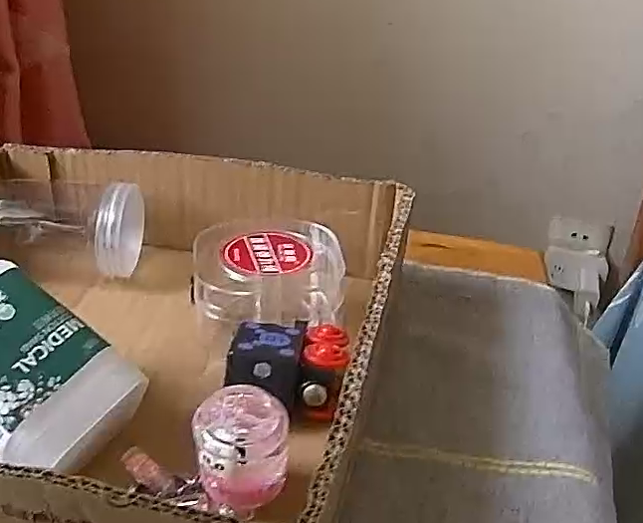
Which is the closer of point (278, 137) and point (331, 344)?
point (331, 344)

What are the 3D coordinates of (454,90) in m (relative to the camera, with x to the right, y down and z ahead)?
(0.171, -0.225, 0.933)

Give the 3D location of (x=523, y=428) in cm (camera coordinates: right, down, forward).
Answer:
(9.9, 7.8, 34.7)

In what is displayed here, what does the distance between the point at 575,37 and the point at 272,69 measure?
1.285ft

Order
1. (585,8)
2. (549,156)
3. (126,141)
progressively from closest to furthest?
1. (585,8)
2. (549,156)
3. (126,141)

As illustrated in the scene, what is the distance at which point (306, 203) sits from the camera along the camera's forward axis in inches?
16.38

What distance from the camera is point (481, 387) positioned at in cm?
37.2

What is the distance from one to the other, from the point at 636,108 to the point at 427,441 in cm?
71.1

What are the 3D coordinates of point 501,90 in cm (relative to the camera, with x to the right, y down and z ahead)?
(22.9, -22.5, 91.7)

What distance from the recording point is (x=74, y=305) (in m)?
0.392

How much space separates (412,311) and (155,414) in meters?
0.167

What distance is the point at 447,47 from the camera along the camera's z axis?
2.970ft

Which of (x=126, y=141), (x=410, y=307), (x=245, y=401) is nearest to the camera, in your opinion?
(x=245, y=401)

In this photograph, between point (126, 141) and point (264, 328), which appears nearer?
point (264, 328)

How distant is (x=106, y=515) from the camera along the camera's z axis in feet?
0.661

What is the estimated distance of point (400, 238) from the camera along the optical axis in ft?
1.169

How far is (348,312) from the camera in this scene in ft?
1.323

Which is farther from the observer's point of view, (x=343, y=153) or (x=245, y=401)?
(x=343, y=153)

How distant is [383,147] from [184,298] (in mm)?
637

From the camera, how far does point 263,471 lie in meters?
0.250

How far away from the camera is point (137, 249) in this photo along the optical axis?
424 millimetres

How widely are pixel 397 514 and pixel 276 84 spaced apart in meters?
0.768

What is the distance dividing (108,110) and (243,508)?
88.8 cm
